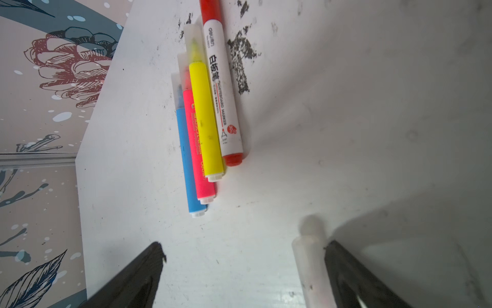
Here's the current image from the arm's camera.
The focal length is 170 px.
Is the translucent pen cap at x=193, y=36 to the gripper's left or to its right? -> Left.
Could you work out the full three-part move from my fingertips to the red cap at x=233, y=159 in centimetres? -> Left by 0.7 cm, up by 2.5 cm, forward by 4.9 cm.
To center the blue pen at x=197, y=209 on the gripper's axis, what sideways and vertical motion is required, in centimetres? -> Left by 4.2 cm, down by 2.7 cm.
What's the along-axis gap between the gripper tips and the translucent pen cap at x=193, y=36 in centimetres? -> ~12.7 cm.
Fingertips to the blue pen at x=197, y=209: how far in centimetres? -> ~7.6 cm.
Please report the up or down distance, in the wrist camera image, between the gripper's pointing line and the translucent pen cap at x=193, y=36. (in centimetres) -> Up by 10.4 cm.
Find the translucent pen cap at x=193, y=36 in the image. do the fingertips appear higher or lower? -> Lower.
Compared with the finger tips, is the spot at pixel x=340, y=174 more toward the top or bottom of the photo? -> Top.
